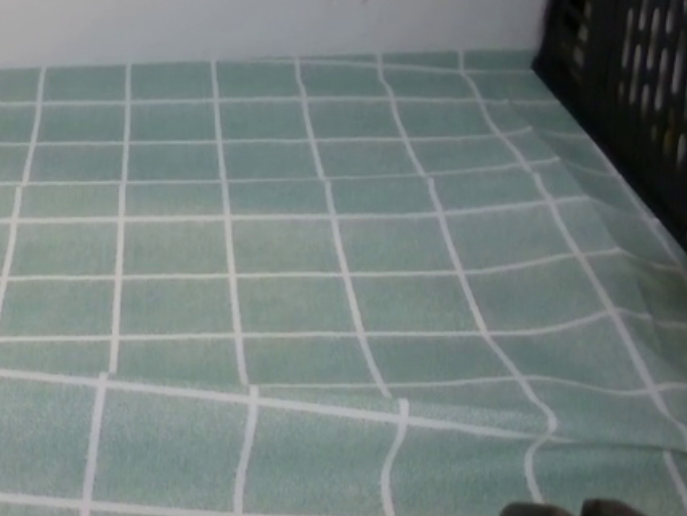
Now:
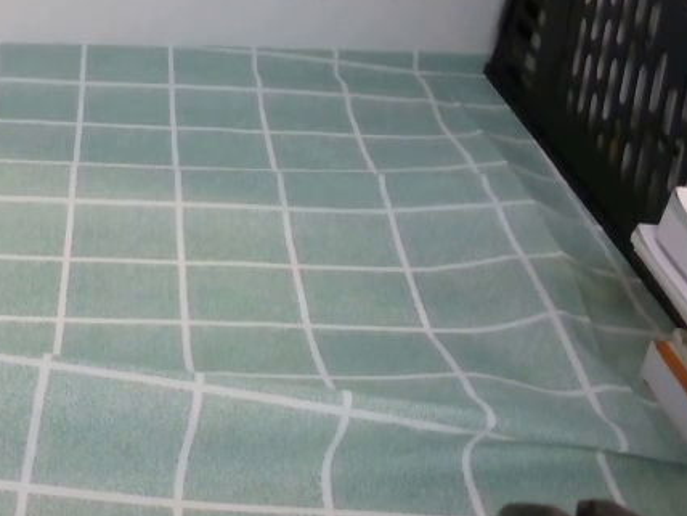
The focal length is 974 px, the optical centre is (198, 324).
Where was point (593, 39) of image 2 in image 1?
[641, 29]
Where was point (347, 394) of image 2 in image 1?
[403, 402]
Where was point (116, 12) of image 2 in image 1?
[158, 30]
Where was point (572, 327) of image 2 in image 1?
[632, 324]
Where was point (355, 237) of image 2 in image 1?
[406, 242]
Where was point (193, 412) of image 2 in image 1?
[249, 425]
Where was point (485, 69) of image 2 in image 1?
[533, 65]
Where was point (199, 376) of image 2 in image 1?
[254, 389]
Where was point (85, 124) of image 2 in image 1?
[132, 143]
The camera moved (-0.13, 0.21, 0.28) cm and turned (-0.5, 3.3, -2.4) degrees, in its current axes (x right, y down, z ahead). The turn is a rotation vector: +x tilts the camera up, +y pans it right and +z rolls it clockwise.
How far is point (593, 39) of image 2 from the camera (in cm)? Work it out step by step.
In image 1: (641, 29)
Lens distortion: small
With the camera's turn undone = (641, 29) rotated by (0.5, -3.3, 2.4) degrees = (588, 44)
Parallax in x = 588 - 593 = -5 px, too small to triangulate
Estimated depth ≈ 45.3 cm
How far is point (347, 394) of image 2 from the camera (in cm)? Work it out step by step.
In image 1: (403, 402)
Lens distortion: small
With the camera's turn undone = (403, 402) rotated by (0.5, -3.3, 2.4) degrees = (342, 400)
Parallax in y = 400 - 394 = 6 px, too small to triangulate
Estimated depth ≈ 32.8 cm
